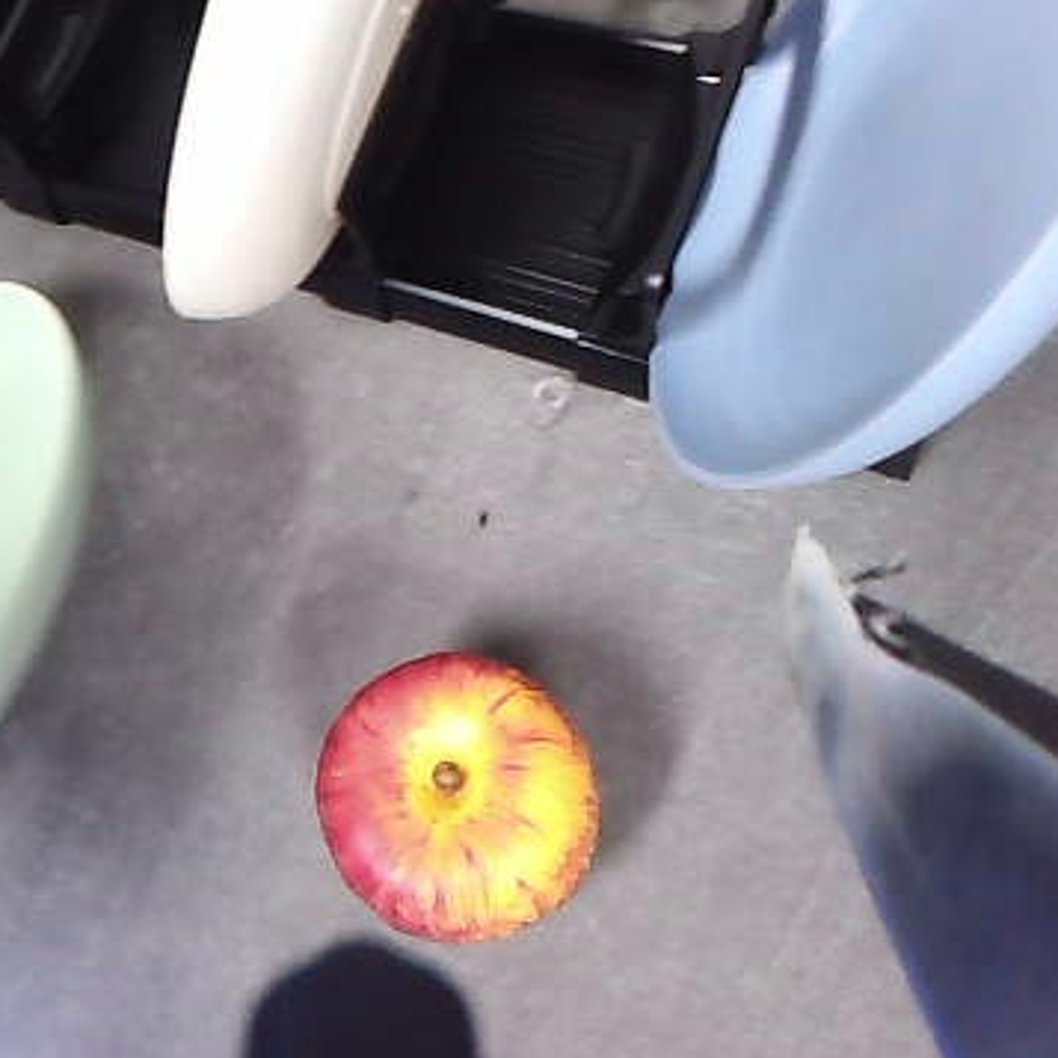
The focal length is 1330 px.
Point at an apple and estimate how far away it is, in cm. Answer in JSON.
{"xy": [457, 801], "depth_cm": 32.7}
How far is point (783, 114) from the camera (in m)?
0.40
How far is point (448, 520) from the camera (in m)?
0.41
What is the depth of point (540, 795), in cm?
32.1
